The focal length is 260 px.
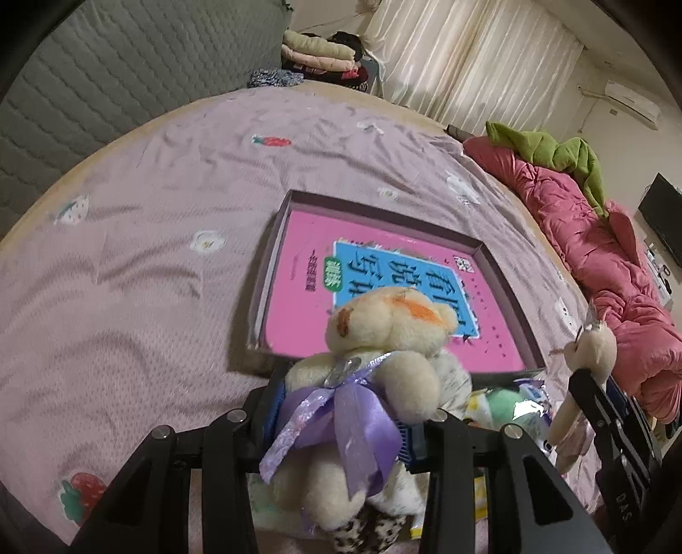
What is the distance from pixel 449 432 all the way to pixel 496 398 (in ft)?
0.53

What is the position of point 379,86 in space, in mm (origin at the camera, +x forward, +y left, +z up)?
(1970, -411, 2124)

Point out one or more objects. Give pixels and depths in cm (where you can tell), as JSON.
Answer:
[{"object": "shallow open box", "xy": [273, 251], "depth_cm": 24.2}, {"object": "lilac ribbon bow", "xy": [375, 362], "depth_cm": 9.3}, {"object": "crumpled pink quilt", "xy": [596, 238]}, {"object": "pink book", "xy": [299, 298], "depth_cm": 23.2}, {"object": "mauve bedsheet", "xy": [148, 238], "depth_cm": 21.5}, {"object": "green garment", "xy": [562, 158]}]

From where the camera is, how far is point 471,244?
14.53 inches

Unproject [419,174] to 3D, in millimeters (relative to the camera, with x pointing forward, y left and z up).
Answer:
(510, -179, 269)

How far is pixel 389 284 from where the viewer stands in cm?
27.8

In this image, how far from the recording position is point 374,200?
39.0cm

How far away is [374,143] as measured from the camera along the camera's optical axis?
546 millimetres

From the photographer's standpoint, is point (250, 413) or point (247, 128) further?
point (247, 128)

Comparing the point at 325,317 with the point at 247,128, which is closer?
the point at 325,317

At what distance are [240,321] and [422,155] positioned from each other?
0.63 metres

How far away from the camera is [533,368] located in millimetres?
230

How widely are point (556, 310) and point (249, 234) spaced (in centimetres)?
53.3

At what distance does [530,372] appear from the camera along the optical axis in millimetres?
210

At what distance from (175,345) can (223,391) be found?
53 mm

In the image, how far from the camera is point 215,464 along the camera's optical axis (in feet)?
0.18

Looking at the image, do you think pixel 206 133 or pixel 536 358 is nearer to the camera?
pixel 536 358

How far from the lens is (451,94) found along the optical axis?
6.091 feet
